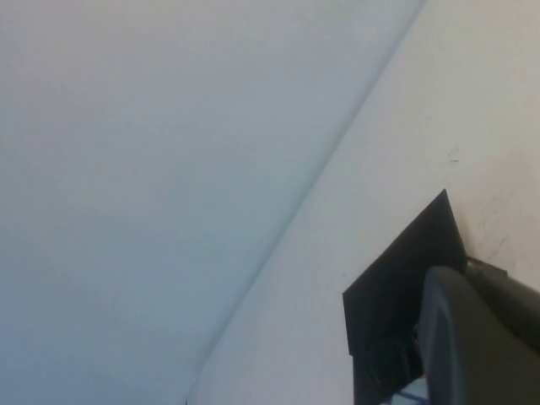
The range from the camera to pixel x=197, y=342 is 1031 mm.
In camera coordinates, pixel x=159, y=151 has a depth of 818 mm.
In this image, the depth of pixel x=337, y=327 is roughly 608 mm.
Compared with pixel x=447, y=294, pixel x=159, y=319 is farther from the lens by 885 mm.
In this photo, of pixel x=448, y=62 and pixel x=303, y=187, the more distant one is pixel x=303, y=187.
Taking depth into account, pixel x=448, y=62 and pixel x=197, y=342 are 711 mm apart.
